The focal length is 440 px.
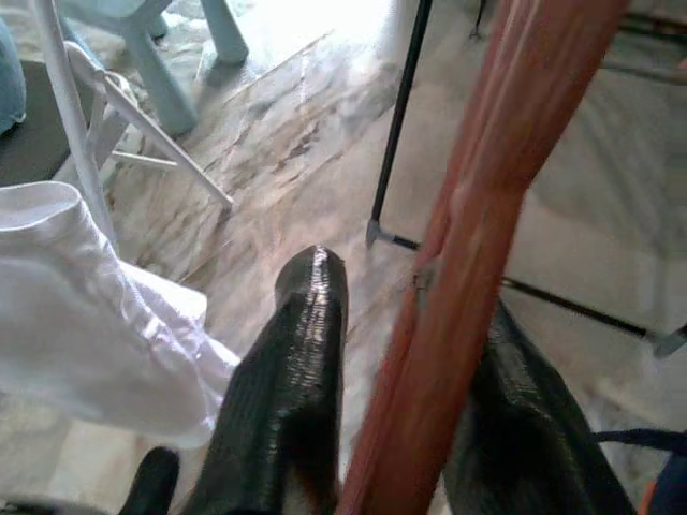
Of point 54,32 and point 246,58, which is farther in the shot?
point 246,58

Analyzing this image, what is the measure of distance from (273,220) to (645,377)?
747mm

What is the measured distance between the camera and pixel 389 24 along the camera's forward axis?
1141mm

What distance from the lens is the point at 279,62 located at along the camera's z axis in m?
1.09

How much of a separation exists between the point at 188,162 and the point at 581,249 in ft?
2.46

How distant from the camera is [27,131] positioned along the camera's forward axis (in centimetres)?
50.2

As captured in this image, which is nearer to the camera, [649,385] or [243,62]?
[649,385]

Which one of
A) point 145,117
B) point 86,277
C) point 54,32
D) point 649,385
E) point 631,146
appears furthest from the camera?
point 631,146

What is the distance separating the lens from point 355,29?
1.13 metres

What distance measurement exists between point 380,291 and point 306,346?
772mm

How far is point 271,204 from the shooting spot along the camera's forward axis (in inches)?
36.19

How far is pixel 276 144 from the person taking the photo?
98.4 cm

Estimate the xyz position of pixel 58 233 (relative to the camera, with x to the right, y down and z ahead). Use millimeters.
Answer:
(-199, -14, 301)

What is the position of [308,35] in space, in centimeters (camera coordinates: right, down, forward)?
(-9.3, -57.0, 112.9)

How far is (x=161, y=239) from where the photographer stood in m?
0.89

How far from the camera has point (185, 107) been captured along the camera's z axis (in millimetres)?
971

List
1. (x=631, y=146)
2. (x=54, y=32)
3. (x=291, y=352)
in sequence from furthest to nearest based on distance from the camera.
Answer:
(x=631, y=146), (x=54, y=32), (x=291, y=352)

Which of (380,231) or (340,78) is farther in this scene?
(340,78)

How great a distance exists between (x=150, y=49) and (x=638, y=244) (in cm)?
102.9

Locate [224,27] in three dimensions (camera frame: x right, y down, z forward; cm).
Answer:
(-27.8, -52.8, 100.5)

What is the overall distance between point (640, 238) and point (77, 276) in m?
0.95

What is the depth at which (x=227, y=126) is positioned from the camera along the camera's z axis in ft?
3.31

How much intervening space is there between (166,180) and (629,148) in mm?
1014
